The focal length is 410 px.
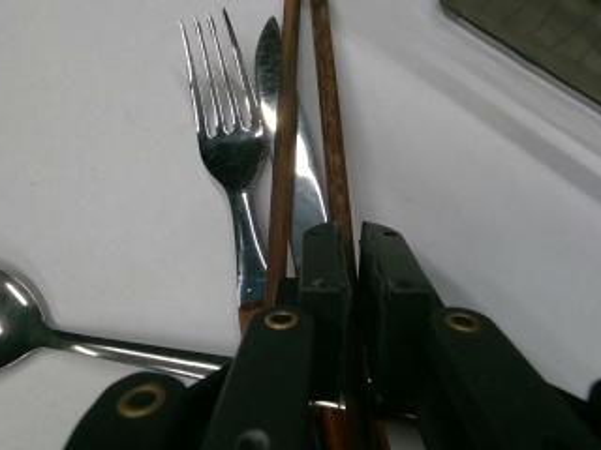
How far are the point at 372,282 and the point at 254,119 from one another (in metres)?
0.09

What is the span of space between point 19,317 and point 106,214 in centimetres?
4.0

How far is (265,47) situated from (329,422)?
136 mm

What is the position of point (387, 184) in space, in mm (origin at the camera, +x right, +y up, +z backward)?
(29, 13, -135)

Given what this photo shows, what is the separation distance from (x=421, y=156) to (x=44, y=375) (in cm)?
13.5

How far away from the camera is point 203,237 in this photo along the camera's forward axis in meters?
0.13

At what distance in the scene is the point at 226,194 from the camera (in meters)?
0.14

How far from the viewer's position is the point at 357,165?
0.14m

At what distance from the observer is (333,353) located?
0.247ft

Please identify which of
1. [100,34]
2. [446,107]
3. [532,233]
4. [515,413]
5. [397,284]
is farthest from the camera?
[100,34]

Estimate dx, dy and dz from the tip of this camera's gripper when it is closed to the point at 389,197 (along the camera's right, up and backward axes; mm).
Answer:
(18, 15, -21)

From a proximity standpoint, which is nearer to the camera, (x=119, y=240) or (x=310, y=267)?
(x=310, y=267)

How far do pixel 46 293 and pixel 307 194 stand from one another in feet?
0.29

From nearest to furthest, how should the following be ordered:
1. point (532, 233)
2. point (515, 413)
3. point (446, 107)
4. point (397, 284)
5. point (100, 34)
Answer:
point (515, 413) < point (397, 284) < point (532, 233) < point (446, 107) < point (100, 34)

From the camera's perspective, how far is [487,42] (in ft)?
0.50

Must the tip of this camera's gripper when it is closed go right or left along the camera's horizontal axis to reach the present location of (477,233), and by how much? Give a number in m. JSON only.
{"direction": "right", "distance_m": 0.044}

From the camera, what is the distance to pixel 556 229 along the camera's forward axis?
0.12m

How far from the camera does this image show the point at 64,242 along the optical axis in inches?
5.38

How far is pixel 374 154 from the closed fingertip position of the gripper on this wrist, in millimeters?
44

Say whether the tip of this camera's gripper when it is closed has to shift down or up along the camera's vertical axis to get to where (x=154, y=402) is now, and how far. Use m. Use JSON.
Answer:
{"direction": "down", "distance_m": 0.018}

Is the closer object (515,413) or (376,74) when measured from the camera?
(515,413)

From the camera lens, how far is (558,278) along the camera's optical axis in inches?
4.59

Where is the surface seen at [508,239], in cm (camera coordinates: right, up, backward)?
(6.3, -0.4, -12.3)

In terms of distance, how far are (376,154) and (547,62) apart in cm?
6.9

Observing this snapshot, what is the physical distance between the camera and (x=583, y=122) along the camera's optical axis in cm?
13.7

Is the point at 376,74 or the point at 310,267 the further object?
the point at 376,74

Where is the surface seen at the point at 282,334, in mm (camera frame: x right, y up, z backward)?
(-3, -18, -65)
